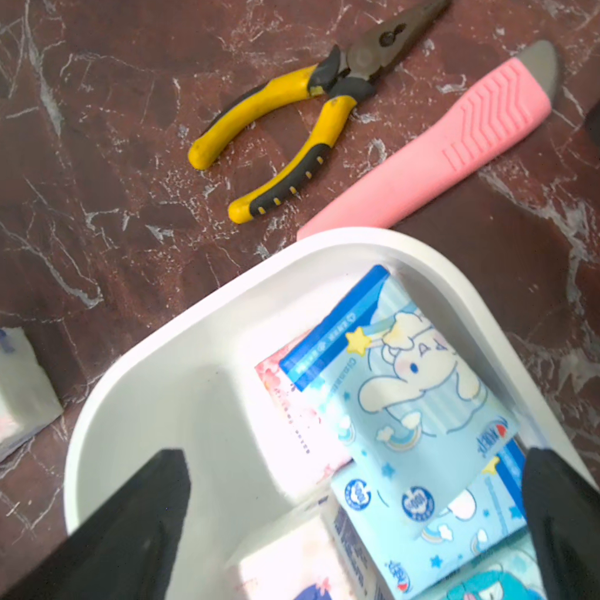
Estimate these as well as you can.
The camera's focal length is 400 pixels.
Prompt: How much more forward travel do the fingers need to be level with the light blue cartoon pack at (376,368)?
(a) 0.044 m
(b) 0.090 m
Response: (a) 0.044 m

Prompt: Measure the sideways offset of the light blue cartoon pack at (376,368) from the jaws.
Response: 0.007 m to the right

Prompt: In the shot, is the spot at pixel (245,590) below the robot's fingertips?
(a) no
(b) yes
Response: (b) yes

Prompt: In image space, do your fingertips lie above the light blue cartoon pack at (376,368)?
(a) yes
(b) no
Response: (b) no

